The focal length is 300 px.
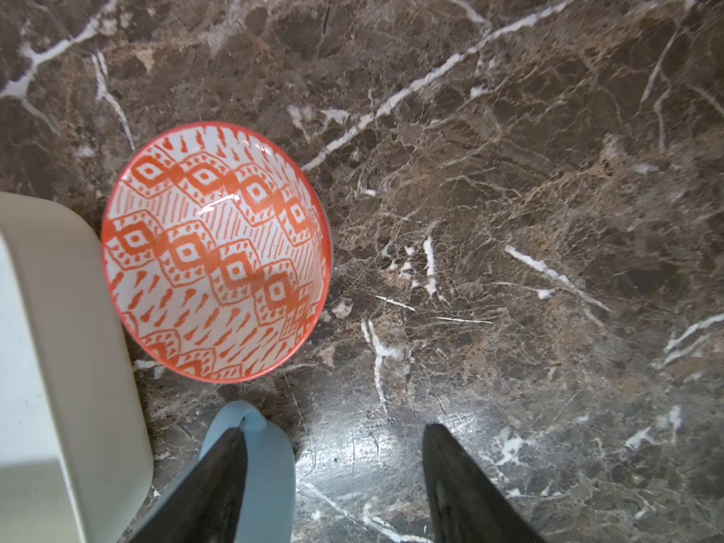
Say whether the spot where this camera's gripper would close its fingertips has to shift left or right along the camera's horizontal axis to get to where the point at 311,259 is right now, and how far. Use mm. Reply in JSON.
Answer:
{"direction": "left", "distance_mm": 19}

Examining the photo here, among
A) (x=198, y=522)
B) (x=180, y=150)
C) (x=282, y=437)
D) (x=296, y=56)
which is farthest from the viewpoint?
(x=282, y=437)

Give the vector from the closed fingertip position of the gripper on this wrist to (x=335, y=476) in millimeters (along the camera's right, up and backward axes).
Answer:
(-13, -103, -148)

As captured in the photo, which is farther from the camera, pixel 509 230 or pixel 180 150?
pixel 509 230

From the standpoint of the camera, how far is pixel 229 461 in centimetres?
7.8

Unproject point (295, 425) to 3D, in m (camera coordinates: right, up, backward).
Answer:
(-0.054, -0.114, -0.237)

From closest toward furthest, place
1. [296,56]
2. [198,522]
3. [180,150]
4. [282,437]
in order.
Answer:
[198,522]
[180,150]
[296,56]
[282,437]

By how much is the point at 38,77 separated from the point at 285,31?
0.622ft

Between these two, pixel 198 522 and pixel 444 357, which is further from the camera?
pixel 444 357

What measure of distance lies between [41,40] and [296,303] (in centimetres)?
26.7

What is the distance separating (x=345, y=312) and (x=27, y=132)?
0.902 feet

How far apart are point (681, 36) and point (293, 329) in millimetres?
299

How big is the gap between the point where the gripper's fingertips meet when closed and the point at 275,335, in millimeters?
81

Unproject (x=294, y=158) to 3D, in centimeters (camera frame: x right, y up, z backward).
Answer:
(-4.9, 7.6, -21.6)

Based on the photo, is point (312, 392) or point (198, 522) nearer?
point (198, 522)

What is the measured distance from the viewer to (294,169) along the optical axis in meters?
0.134

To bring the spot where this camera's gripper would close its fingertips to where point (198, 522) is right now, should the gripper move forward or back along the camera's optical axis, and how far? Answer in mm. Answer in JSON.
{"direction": "back", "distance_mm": 33}

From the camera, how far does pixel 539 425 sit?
0.239m

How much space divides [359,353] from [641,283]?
20.1 cm

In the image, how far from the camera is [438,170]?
218 millimetres

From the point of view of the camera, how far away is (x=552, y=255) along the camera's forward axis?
0.226 metres

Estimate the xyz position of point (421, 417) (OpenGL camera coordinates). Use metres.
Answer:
(0.044, -0.105, -0.237)

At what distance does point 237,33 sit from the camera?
0.675ft

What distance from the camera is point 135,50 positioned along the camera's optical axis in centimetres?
20.5

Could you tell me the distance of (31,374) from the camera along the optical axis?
0.225 m

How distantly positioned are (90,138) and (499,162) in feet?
0.982

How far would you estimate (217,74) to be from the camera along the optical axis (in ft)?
0.683
